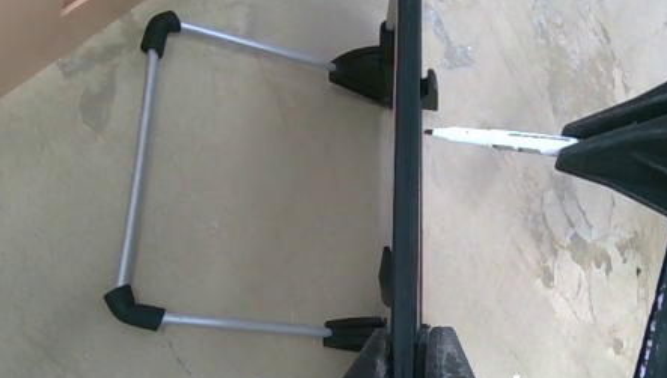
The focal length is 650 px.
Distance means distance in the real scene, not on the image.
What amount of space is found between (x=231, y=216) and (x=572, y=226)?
25.9 centimetres

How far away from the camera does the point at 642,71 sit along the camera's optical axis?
587mm

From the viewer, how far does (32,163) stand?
0.306 meters

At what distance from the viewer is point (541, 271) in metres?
0.428

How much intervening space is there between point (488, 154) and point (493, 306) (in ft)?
0.361

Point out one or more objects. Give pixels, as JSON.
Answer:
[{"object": "grey wire stand", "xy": [140, 167]}]

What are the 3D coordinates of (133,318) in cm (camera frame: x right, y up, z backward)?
(-8.4, -5.6, -29.4)

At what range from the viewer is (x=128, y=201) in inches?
12.53

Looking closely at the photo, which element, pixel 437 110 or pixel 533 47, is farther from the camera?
pixel 533 47

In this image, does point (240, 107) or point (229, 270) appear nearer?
point (229, 270)

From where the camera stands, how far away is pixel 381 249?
1.223ft

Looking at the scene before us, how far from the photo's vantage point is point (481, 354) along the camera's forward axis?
1.243ft

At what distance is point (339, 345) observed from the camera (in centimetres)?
33.6

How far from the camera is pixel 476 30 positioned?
0.486m

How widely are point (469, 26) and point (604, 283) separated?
0.717 feet

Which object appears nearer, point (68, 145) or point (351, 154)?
point (68, 145)

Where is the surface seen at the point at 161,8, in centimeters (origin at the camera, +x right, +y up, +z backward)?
(-8.6, 9.3, -36.5)

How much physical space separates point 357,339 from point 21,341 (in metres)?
0.149
